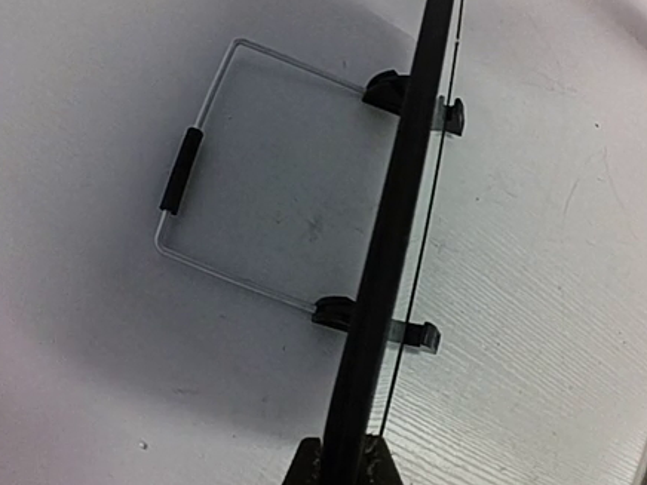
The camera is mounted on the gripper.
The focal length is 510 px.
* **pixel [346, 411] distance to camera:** 7.4 centimeters
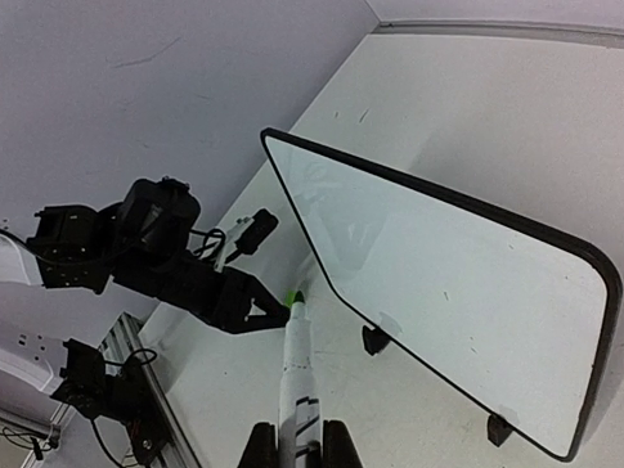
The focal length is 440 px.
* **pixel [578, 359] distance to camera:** 18.5 centimeters
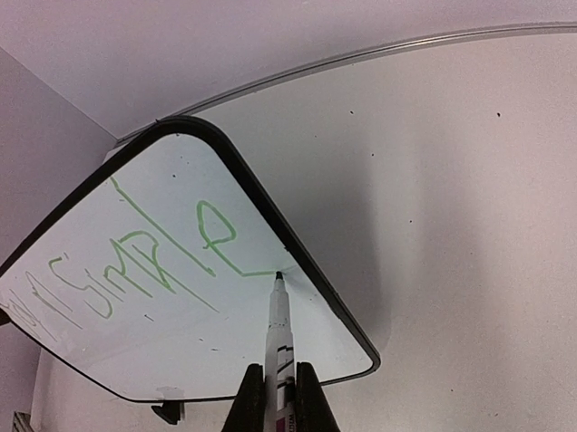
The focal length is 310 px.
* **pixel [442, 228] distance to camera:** 24.5 centimeters
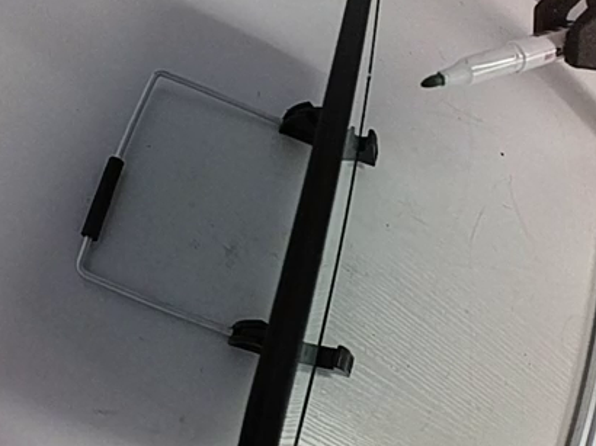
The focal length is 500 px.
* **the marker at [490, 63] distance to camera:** 13.1 centimeters
